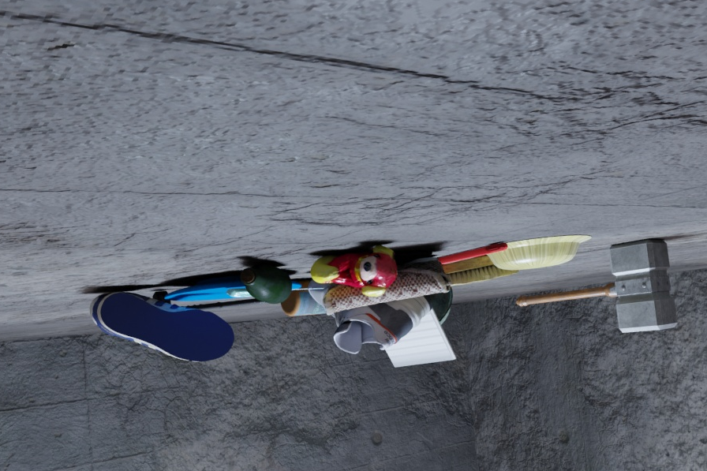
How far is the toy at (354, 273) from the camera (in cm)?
98.9
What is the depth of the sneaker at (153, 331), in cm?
122.6
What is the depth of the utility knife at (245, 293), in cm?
114.0
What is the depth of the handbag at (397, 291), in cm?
107.7
